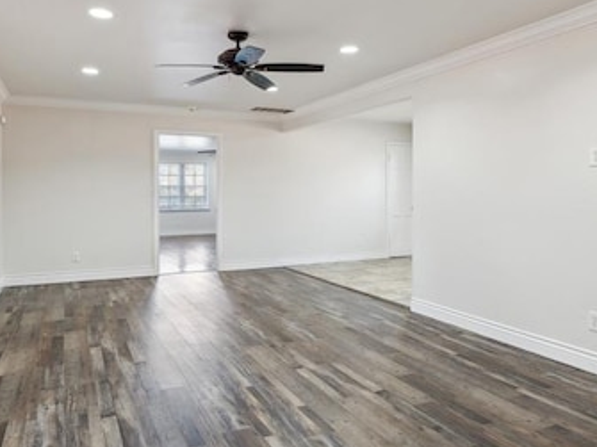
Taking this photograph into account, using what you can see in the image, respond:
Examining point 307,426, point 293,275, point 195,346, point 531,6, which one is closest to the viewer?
point 307,426

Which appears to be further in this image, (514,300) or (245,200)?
(245,200)

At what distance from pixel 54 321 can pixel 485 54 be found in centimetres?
464

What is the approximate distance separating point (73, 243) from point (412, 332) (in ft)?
15.0

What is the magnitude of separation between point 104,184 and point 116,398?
4.10 meters

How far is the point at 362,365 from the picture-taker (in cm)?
330

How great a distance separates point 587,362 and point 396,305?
195 cm

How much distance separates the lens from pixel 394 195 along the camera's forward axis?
8093mm

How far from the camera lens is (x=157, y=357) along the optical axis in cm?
335

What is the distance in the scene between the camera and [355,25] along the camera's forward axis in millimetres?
3315

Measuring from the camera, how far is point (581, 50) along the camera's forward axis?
322cm

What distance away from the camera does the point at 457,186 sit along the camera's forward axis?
4238 mm

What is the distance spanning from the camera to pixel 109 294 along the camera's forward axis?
5293mm

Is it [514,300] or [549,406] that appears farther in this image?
[514,300]

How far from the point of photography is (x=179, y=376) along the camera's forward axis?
301cm

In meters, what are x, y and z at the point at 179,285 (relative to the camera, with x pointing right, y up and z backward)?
(-1.63, -0.82, -5.88)

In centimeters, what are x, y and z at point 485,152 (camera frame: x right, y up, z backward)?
(161, 64, -394)

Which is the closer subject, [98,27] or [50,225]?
[98,27]

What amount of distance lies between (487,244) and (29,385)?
3674 millimetres

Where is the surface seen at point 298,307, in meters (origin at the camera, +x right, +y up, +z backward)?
(-0.03, -0.90, -4.87)

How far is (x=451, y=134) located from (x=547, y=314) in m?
1.74

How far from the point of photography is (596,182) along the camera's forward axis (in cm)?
321

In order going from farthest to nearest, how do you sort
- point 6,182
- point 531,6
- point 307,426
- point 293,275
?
1. point 293,275
2. point 6,182
3. point 531,6
4. point 307,426
